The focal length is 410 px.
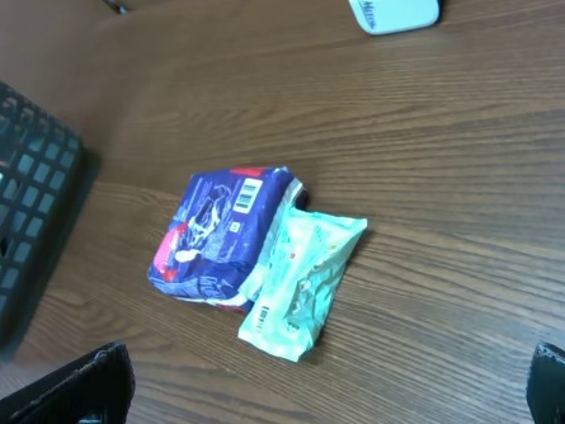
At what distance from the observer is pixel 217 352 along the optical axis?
0.396 meters

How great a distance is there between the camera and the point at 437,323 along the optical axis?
11.31 inches

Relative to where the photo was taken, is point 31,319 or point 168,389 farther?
point 31,319

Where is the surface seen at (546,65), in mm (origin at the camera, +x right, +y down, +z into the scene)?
(216, -120, 314)

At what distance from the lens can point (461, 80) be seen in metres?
0.356

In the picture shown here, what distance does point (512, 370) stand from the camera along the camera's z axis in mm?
248

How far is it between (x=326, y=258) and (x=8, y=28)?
928 millimetres

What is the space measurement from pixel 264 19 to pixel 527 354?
1.734 ft

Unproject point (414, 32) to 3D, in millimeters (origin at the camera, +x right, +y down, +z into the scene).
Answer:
(137, -185, 412)

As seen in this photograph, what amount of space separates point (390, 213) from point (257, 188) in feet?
0.390

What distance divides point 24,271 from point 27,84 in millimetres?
546

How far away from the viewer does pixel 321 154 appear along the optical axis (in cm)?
41.9

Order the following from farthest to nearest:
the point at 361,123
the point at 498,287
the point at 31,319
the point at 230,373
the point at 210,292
1. the point at 31,319
2. the point at 361,123
3. the point at 230,373
4. the point at 210,292
5. the point at 498,287

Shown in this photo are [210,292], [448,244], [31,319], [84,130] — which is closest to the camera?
[448,244]

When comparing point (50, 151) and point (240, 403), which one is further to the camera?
point (50, 151)

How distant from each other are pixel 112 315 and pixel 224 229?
0.233 metres

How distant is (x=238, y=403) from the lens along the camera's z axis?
361mm

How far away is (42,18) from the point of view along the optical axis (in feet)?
3.110

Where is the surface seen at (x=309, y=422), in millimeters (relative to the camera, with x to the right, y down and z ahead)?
(21, 163, 316)

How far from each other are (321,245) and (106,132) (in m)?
0.534

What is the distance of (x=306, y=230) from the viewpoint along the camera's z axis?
34.8cm

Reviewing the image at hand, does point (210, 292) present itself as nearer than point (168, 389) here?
Yes

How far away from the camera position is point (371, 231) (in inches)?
13.74
